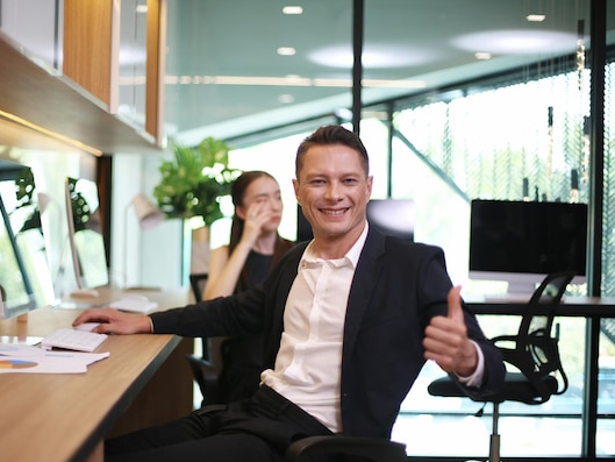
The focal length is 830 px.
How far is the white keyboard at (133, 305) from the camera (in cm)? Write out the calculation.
Edges: (111, 302), (157, 308)
Physical size ≈ 21.0 cm
Size in pixels = sqrt((157 - 111)^2 + (308 - 302)^2) = 46 px
Distance from the camera = focal length * physical size / size in pixels = 830 * 21.0 / 46 = 378.9 cm
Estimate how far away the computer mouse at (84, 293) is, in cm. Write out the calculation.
Edges: (70, 294), (99, 293)
Physical size ≈ 15.4 cm
Size in pixels = sqrt((99 - 70)^2 + (294 - 293)^2) = 29 px
Distance from the camera = focal length * physical size / size in pixels = 830 * 15.4 / 29 = 440.8 cm
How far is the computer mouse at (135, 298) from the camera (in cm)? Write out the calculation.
Edges: (124, 296), (149, 300)
Physical size ≈ 12.8 cm
Size in pixels = sqrt((149 - 124)^2 + (300 - 296)^2) = 25 px
Distance from the camera = focal length * physical size / size in pixels = 830 * 12.8 / 25 = 425.0 cm
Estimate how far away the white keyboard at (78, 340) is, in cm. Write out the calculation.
Edges: (44, 337), (102, 343)
Physical size ≈ 17.5 cm
Size in pixels = sqrt((102 - 44)^2 + (343 - 337)^2) = 58 px
Distance from the camera = focal length * physical size / size in pixels = 830 * 17.5 / 58 = 250.4 cm
